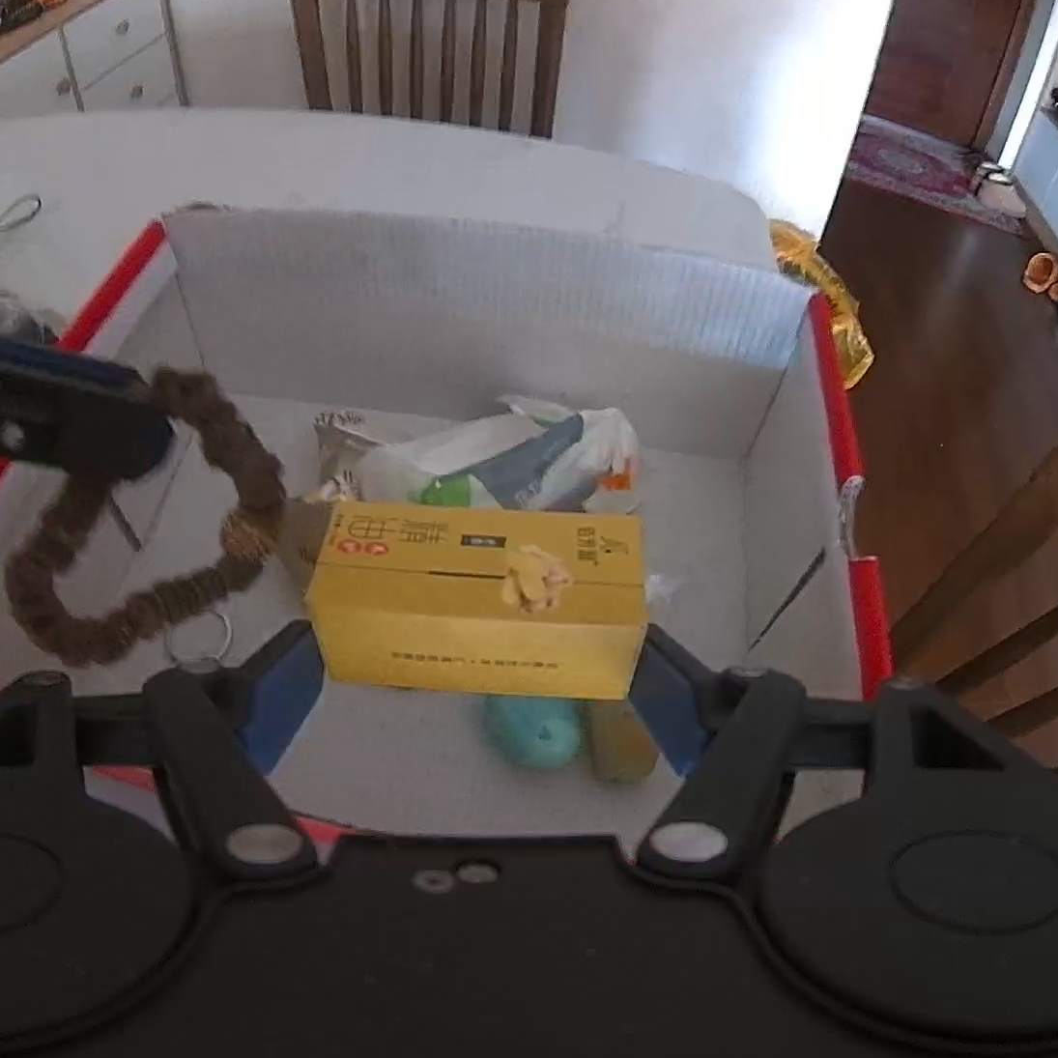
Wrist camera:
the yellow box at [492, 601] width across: 3 centimetres
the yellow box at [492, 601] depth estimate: 13 centimetres
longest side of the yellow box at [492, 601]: 6 centimetres
